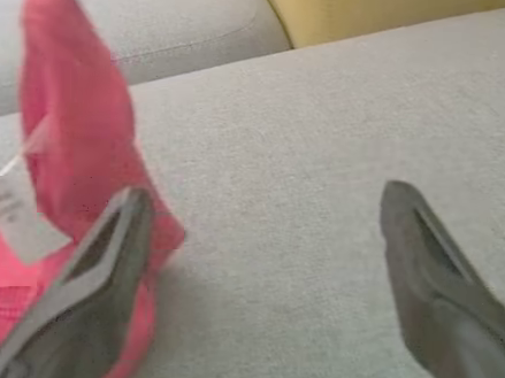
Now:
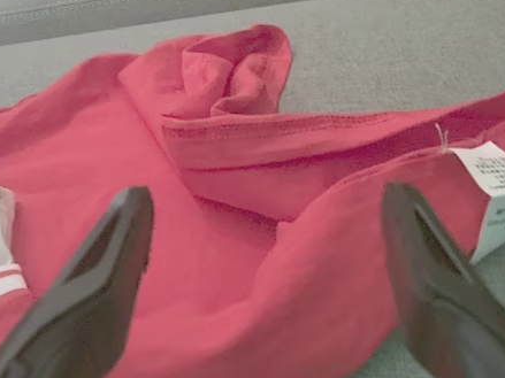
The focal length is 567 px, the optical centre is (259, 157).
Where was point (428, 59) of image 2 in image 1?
[251, 119]
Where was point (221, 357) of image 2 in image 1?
hidden
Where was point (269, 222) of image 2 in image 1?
hidden
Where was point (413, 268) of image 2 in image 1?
on the gripper
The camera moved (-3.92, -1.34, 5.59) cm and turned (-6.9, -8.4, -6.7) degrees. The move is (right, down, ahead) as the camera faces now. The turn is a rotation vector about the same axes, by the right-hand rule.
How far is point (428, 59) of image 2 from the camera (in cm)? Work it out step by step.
Same point in image 1: (251, 119)
Lens distortion: small
Corrected for the turn = (251, 119) rotated by (6.9, 8.4, 6.7) degrees = (344, 53)
Parallax in x = 344 - 428 = -84 px
Pixels from centre = 344 - 259 = 85 px
Depth = (focal length × move right - pixels from centre × move ahead) / parallax = (567 × (-3.92) - 85 × 5.59) / (-84) = (-2222.64 - 475.15) / (-84) = -2697.79 / (-84) = 32.1 cm
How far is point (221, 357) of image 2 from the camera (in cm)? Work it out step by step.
Same point in image 1: hidden, so can't triangulate
Estimated depth ≈ 17.0 cm
